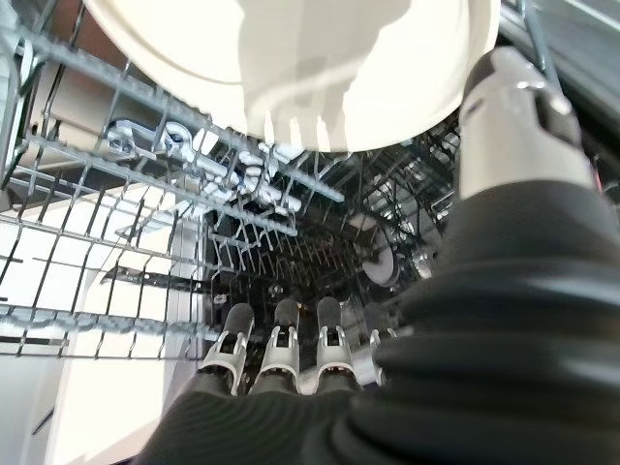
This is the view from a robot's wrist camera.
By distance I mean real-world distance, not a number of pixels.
Judging from the image, how far is the spot at pixel [450, 26] from the spot at pixel [441, 48]?
=> 0.5 inches.
The spot at pixel [470, 18]: more than 10 inches from the lens or not?
=> No.
Tell me how far into the scene the spot at pixel [558, 60] sits, measured from the camera.
=> 8.1 inches.
